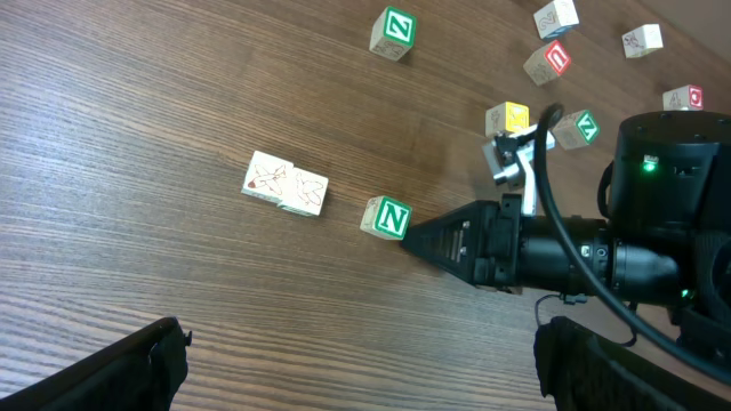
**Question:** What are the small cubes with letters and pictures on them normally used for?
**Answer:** They are normally used as toy blocks for children to stack and learn letters with.

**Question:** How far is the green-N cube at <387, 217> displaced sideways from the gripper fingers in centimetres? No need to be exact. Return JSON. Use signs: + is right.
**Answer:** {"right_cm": 2}

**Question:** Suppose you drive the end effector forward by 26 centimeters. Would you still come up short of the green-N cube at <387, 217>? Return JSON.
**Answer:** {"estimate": false}

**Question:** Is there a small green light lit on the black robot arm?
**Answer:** Yes, a small green light is lit on the black robot arm.

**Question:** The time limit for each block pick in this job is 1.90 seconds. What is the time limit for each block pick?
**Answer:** The time limit for each block pick is 1.90 seconds.

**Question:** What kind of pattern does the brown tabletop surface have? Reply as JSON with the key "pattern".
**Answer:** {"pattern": "wood grain"}

